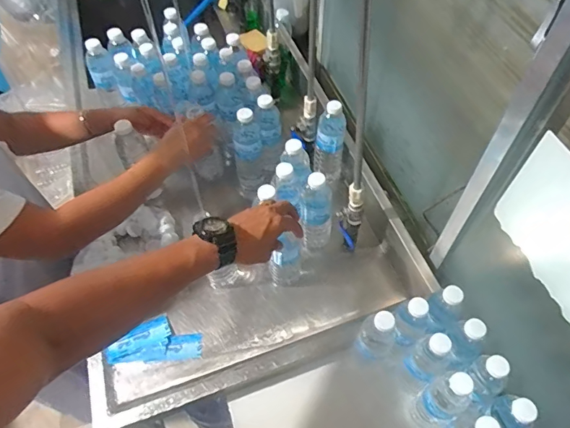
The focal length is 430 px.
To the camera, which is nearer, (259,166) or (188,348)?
(188,348)

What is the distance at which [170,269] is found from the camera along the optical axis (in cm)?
53.5

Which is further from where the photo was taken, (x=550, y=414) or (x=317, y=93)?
(x=317, y=93)

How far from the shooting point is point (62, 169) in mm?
1552

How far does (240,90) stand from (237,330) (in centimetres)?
52.6

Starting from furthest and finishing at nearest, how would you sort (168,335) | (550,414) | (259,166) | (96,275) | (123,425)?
(259,166), (168,335), (123,425), (550,414), (96,275)

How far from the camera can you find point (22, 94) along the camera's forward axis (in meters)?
1.398

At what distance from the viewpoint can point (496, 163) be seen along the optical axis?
1.827 feet

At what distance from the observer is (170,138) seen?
0.829 meters

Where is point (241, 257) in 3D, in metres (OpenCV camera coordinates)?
(-0.062, 0.063, 0.626)

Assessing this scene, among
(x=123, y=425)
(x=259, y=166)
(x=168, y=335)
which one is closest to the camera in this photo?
(x=123, y=425)

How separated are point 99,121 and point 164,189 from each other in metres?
0.195

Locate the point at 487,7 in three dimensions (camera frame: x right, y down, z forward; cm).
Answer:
(41.7, -42.5, 85.6)

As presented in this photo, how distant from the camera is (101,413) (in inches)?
29.06

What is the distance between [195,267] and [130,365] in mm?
345

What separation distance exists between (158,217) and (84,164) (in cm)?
28.8

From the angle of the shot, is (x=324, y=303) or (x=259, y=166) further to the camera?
(x=259, y=166)

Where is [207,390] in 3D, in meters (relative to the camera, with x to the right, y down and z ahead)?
(-0.132, 0.305, 0.754)

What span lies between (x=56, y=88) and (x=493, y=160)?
129.3 cm

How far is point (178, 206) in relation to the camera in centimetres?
102.5

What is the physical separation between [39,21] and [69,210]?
1154 mm

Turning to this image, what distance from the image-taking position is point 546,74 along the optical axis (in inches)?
17.41

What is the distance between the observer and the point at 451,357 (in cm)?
68.2
